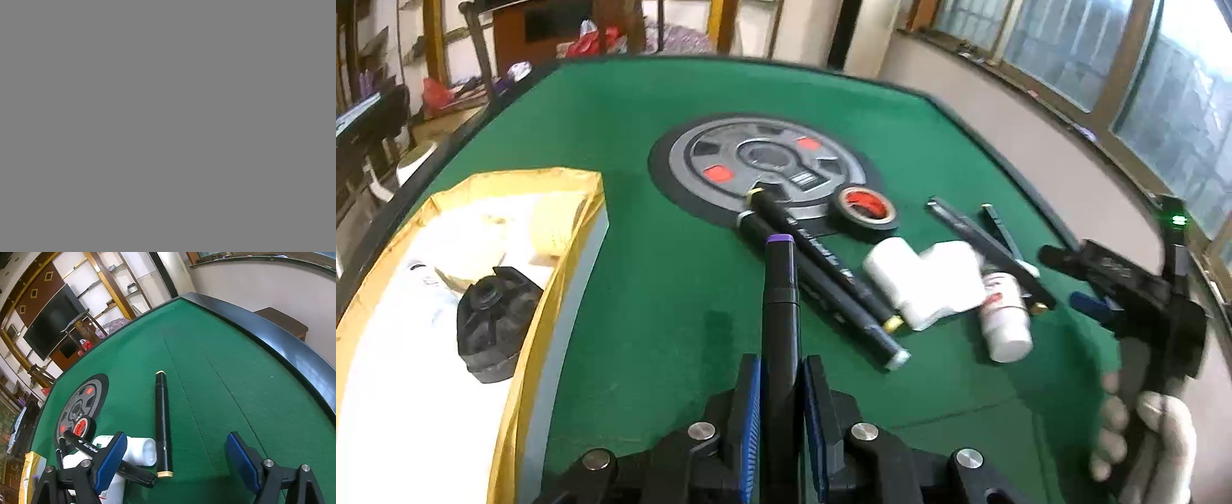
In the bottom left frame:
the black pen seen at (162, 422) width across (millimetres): 16
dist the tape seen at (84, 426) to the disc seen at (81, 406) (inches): 4.2
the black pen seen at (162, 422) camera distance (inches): 5.9
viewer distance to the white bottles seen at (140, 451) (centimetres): 12.0
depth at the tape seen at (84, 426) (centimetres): 20.4
